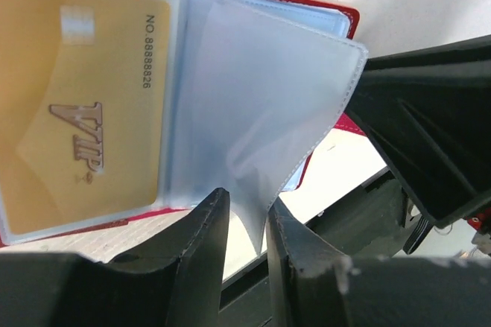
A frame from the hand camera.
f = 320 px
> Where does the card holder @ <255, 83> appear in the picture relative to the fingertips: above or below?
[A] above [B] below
[A] above
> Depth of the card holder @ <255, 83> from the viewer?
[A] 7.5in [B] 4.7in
[B] 4.7in
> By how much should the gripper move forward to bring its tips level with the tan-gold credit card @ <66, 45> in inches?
0.2in
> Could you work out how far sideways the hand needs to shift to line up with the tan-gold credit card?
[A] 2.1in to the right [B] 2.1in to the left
[B] 2.1in to the left
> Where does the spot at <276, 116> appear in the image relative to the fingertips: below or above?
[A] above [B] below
[A] above
